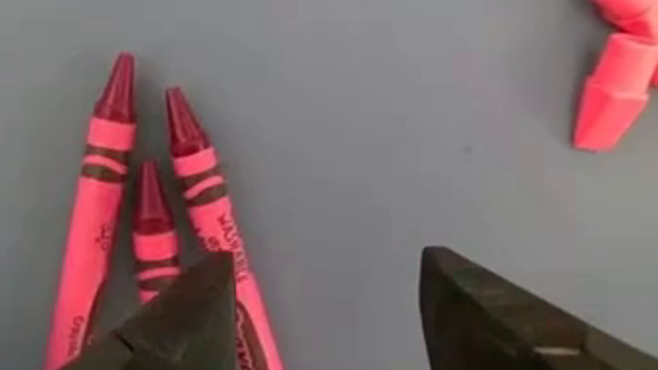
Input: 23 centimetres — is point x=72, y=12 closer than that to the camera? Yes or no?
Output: yes
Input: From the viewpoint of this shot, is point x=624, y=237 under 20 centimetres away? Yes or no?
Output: yes
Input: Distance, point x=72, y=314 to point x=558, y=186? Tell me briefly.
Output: About 10.7 centimetres, straight-line.
